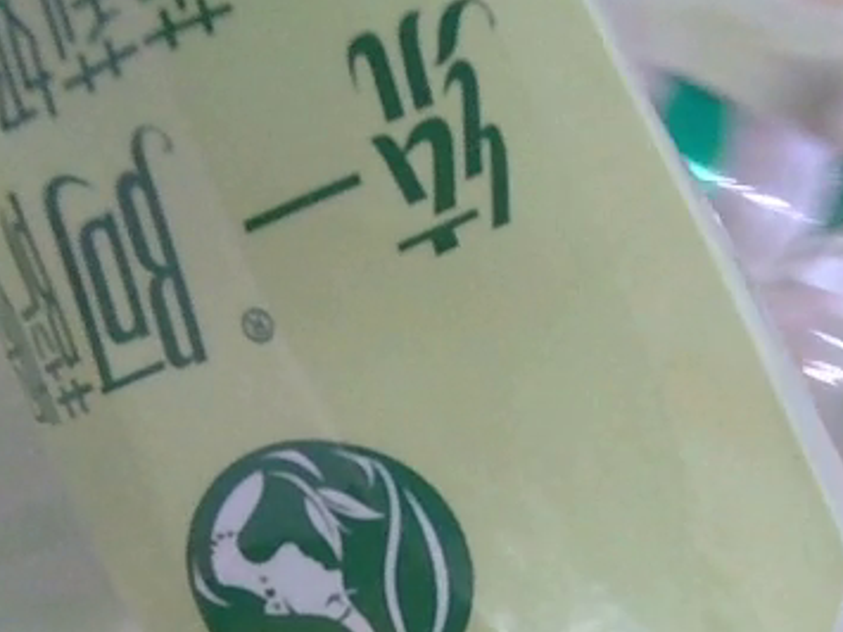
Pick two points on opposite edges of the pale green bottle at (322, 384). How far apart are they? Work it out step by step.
Physical size ≈ 4.7 cm
Endpoints: (86, 511), (691, 188)
Size in pixels = sqrt((691 - 86)^2 + (511 - 188)^2) = 686 px
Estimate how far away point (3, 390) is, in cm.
18.8
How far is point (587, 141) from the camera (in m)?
0.061
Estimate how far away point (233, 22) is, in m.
0.057
